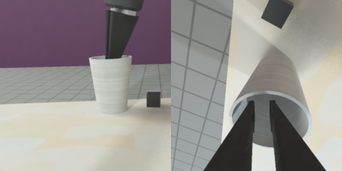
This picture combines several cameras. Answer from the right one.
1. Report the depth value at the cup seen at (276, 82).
Around 5.5 inches
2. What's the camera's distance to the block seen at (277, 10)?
Around 6.3 inches
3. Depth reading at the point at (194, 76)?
Around 10.1 inches
